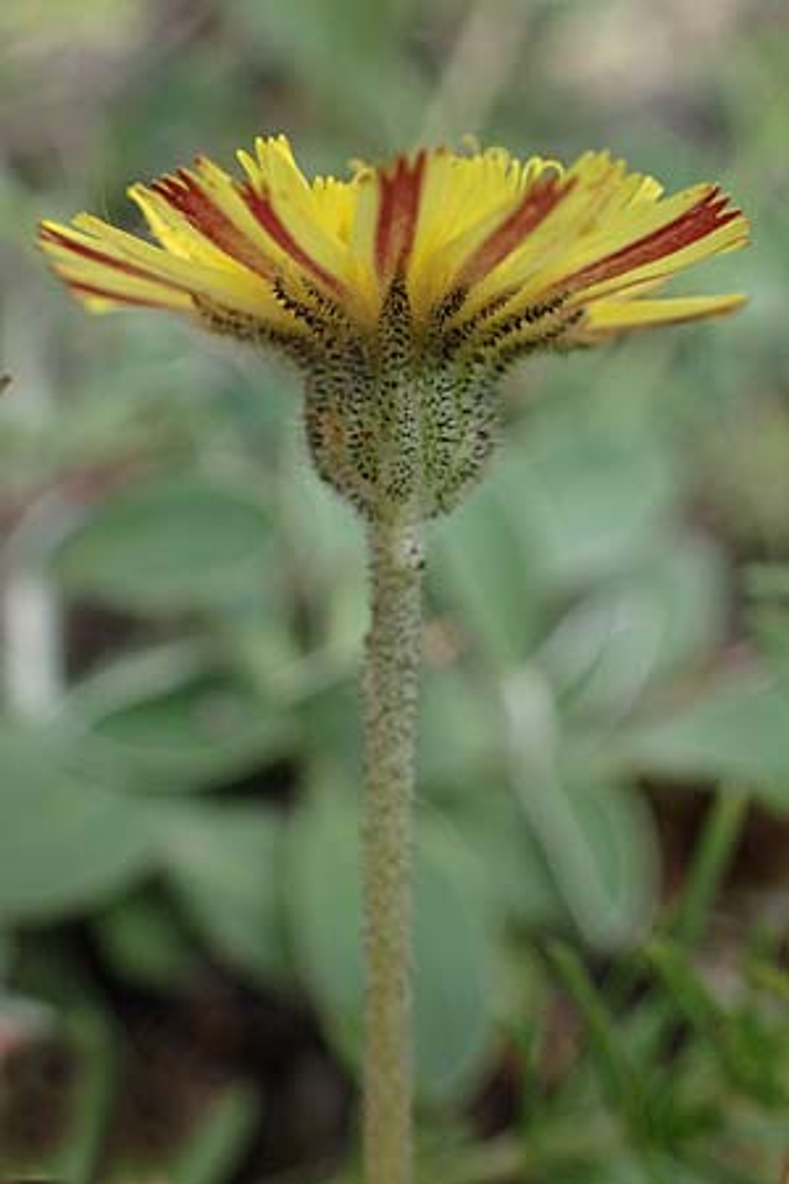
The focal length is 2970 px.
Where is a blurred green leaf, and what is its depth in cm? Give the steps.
Location: (579, 819)
Edges: (511, 680), (632, 932)
Apparent size = sqrt((632 - 511)**2 + (932 - 680)**2) = 280 px
True size ~ 1.4 cm
Distance = focal length * true size / apparent size = 2970 * 1.4 / 280 = 14.8 cm
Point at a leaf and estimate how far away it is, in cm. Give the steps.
Location: (435, 945)
Edges: (301, 814), (479, 1069)
Apparent size = sqrt((479 - 301)**2 + (1069 - 814)**2) = 311 px
True size ~ 1.5 cm
Distance = focal length * true size / apparent size = 2970 * 1.5 / 311 = 14.3 cm
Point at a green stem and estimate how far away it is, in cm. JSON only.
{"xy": [711, 864], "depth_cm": 12.4}
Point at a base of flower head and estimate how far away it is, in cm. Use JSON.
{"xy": [414, 401], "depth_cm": 9.6}
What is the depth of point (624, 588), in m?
0.169
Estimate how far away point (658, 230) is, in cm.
9.0
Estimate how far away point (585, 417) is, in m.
0.179
